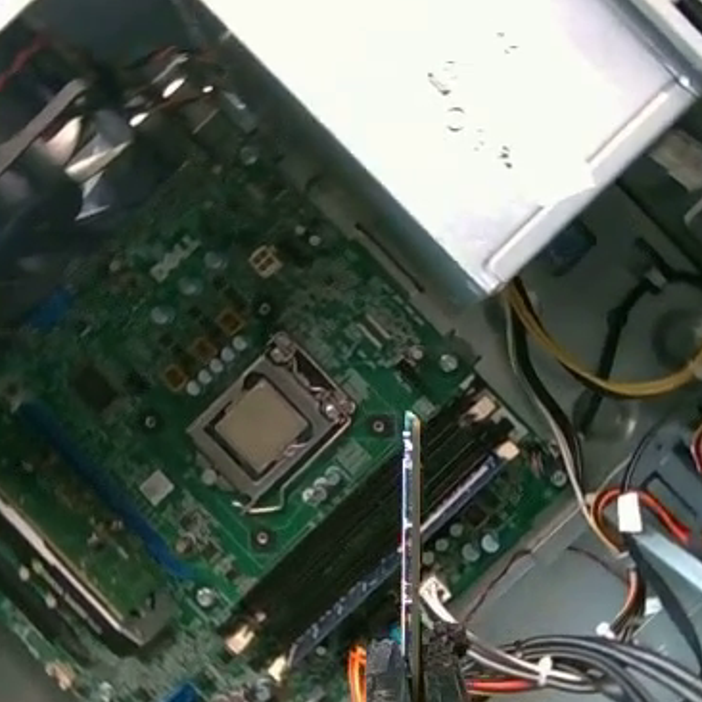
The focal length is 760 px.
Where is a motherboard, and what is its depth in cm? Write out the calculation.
Position in the image: (156, 472)
Opposite edges: (3, 620), (381, 269)
Size in pixels = sqrt((381 - 3)^2 + (620 - 269)^2) = 516 px
Physical size: about 24.3 cm
Distance = focal length * physical size / size in pixels = 760 * 24.3 / 516 = 35.8 cm
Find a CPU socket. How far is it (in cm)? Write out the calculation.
Position in the image: (282, 407)
Opposite edges: (219, 472), (321, 371)
Size in pixels = sqrt((321 - 219)^2 + (472 - 371)^2) = 144 px
Physical size: about 6.6 cm
Distance = focal length * physical size / size in pixels = 760 * 6.6 / 144 = 34.8 cm
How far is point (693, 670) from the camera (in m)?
0.29
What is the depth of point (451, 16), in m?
0.20
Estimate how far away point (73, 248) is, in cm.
29.7
